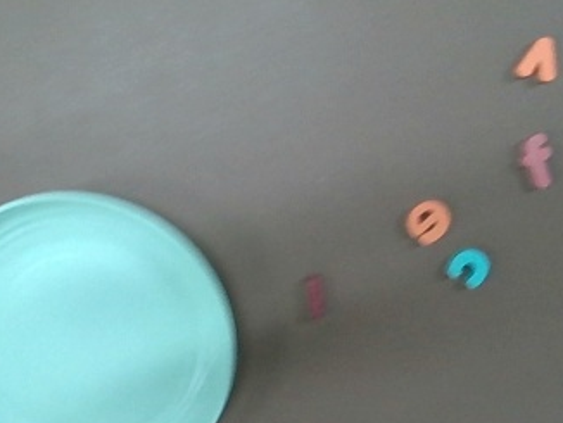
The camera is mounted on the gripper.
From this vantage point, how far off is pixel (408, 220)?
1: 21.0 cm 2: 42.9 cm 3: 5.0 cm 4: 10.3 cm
2
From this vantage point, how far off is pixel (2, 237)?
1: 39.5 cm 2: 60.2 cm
1
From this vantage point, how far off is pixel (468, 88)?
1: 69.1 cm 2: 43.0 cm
2
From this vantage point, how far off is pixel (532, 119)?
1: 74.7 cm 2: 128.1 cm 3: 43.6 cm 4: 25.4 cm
3
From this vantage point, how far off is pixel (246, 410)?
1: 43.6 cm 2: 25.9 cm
1
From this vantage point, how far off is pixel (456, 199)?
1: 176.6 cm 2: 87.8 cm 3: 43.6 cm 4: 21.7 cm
3
